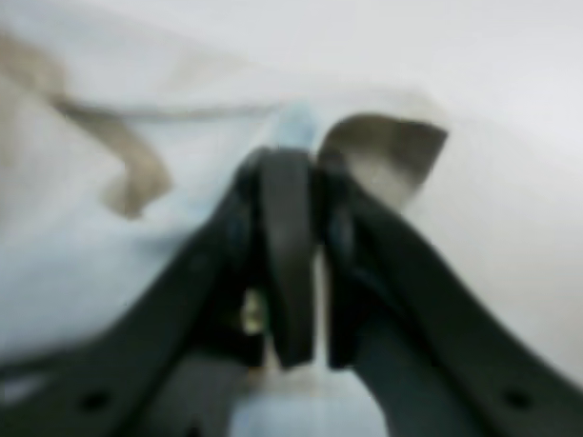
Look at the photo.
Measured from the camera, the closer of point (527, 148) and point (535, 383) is point (535, 383).
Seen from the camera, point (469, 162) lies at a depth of 0.161 m.
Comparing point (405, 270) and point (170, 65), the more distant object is point (170, 65).
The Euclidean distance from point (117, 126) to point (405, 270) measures 0.112 m.
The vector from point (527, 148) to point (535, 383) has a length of 0.116 m.
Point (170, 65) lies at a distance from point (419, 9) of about 0.078 m.
